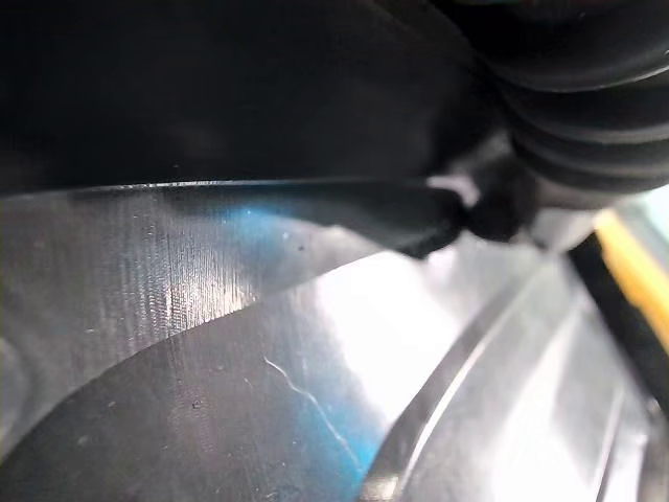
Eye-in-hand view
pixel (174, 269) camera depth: 6.2 centimeters
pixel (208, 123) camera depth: 5.7 centimeters
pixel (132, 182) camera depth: 6.0 centimeters
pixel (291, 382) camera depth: 6.8 centimeters
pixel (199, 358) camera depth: 6.1 centimeters
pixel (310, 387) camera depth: 7.0 centimeters
